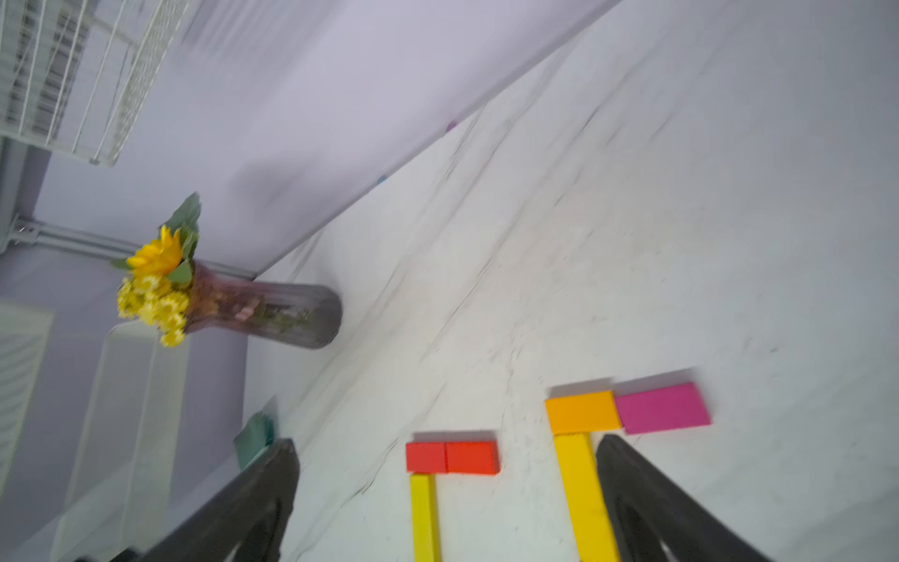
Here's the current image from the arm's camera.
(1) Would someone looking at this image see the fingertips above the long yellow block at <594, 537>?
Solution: Yes.
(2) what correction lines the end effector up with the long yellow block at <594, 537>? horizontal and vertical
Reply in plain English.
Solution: Needs 123 millimetres right and 207 millimetres down to point at the long yellow block at <594, 537>.
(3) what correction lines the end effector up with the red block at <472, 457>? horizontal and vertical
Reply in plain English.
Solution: Needs 29 millimetres right and 224 millimetres down to point at the red block at <472, 457>.
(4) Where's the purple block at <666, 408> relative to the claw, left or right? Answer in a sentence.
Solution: I'm going with right.
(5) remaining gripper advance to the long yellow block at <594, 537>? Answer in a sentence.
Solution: That'd be 80 millimetres.
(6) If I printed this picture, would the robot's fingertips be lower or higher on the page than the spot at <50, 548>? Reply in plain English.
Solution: In the picture, the robot's fingertips appear higher than the spot at <50, 548>.
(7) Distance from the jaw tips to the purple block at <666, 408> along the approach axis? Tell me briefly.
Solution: Looks like 118 millimetres.
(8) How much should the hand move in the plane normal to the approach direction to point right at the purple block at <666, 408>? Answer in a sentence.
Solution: In the gripper's frame, pointing the fingers straight at the purple block at <666, 408> calls for a shift of 175 millimetres right and 111 millimetres down.
